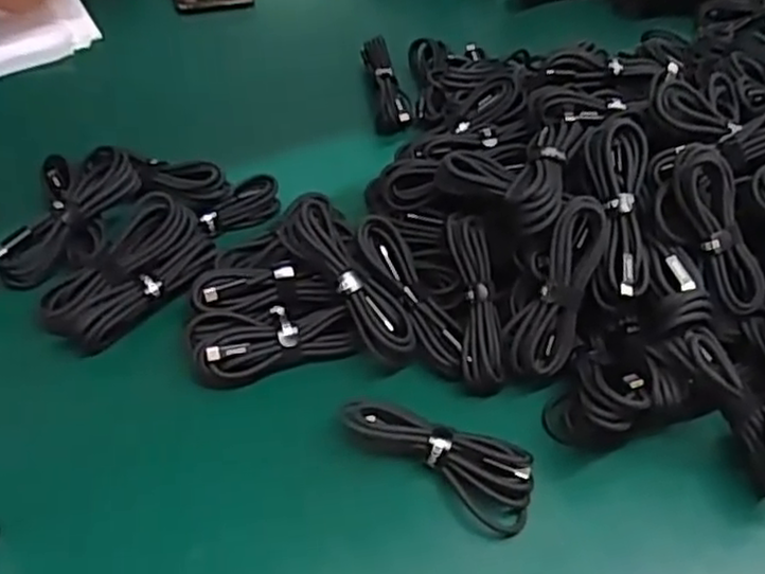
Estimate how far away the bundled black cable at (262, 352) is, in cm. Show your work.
Edges: (189, 353), (357, 336)
Actual size ~ 10.3 cm
Size in pixels = sqrt((357 - 189)**2 + (353 - 336)**2) = 169 px
Focal length ~ 760 px
Distance from the camera = focal length * actual size / size in pixels = 760 * 10.3 / 169 = 46.3 cm
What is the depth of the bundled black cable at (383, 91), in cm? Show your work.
Edges: (377, 36), (397, 132)
Actual size ~ 8.3 cm
Size in pixels = sqrt((397 - 377)**2 + (132 - 36)**2) = 98 px
Distance from the camera = focal length * actual size / size in pixels = 760 * 8.3 / 98 = 64.4 cm
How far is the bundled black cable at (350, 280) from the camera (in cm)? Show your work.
Edges: (293, 201), (406, 364)
Actual size ~ 12.1 cm
Size in pixels = sqrt((406 - 293)**2 + (364 - 201)**2) = 198 px
Distance from the camera = focal length * actual size / size in pixels = 760 * 12.1 / 198 = 46.4 cm
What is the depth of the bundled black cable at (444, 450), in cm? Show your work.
Edges: (343, 406), (524, 527)
Actual size ~ 12.2 cm
Size in pixels = sqrt((524 - 343)**2 + (527 - 406)**2) = 218 px
Distance from the camera = focal length * actual size / size in pixels = 760 * 12.2 / 218 = 42.5 cm
